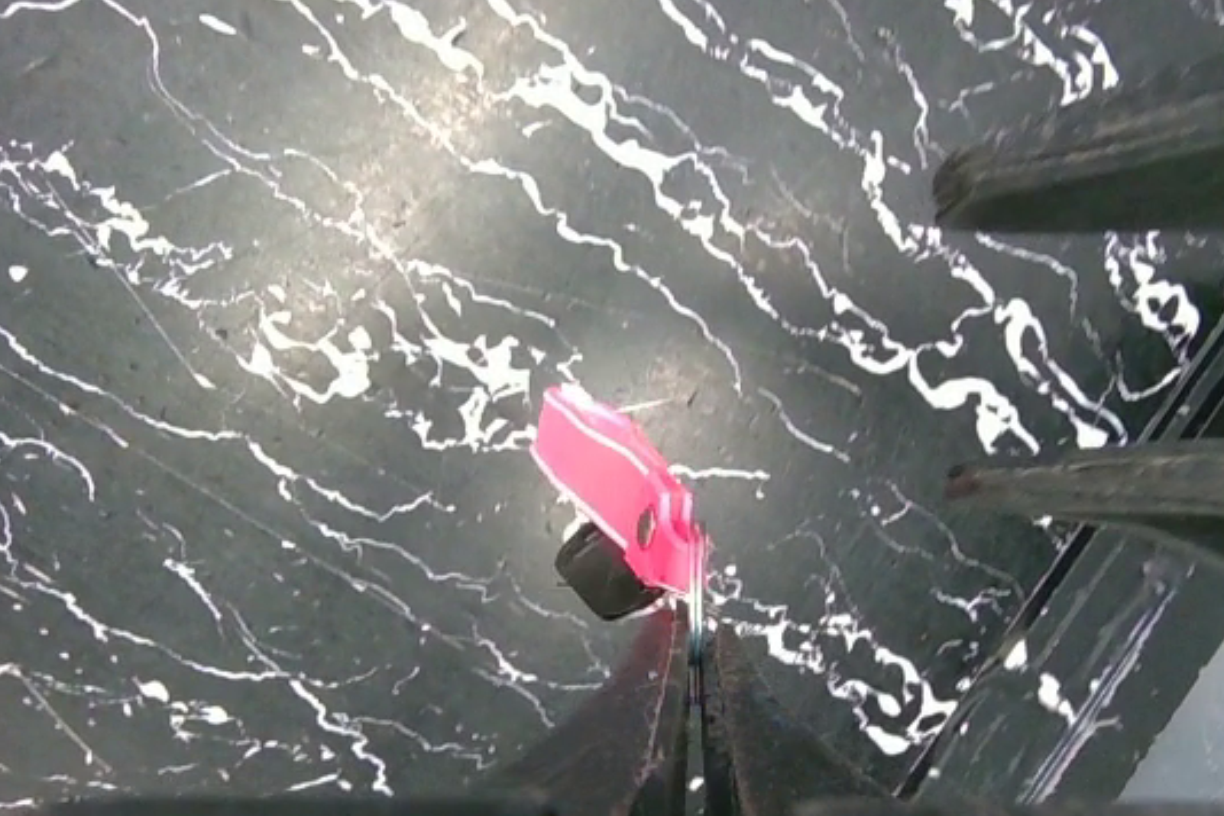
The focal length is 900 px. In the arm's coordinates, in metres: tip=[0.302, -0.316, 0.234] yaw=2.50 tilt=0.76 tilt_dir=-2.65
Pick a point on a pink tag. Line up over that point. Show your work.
Pink tag: at (592, 450)
Spot straight below the gripper: (499, 454)
Gap right in the image ~ -0.009 m, after correcting for the viewing angle (in raw pixels, the point is right of the landing spot)
Gap up in the image ~ 0.025 m
Image right, in the arm's axes = (cos(yaw), sin(yaw)) = (cos(2.50), sin(2.50)) = (-0.801, 0.598)
Image up, in the arm's axes = (-sin(yaw), cos(yaw)) = (-0.598, -0.801)
Move = gap right * image right + gap up * image up = -0.009 * (-0.801, 0.598) + 0.025 * (-0.598, -0.801) = (-0.008, -0.025) m
New position = tip + move = (0.302, -0.316) + (-0.008, -0.025) = (0.294, -0.341) m
Length of the move = sqrt((-0.008)**2 + (-0.025)**2) = 0.026 m
Lined up already (within 0.02 m)? 0.026 >= 0.02, so no
